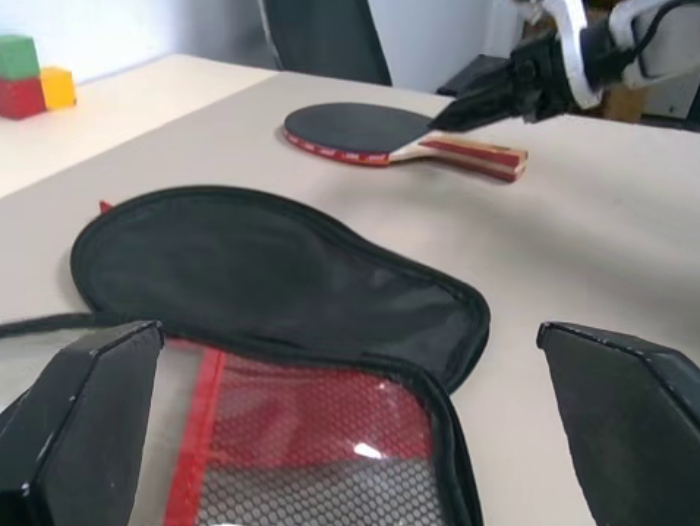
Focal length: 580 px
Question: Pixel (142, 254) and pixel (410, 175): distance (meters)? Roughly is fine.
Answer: 0.26 m.

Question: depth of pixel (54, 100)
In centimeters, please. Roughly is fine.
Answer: 62 cm.

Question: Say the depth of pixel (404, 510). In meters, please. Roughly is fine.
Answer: 0.22 m.

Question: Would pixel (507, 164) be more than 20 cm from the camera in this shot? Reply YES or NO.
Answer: YES.

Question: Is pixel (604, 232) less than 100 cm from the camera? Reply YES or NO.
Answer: YES.

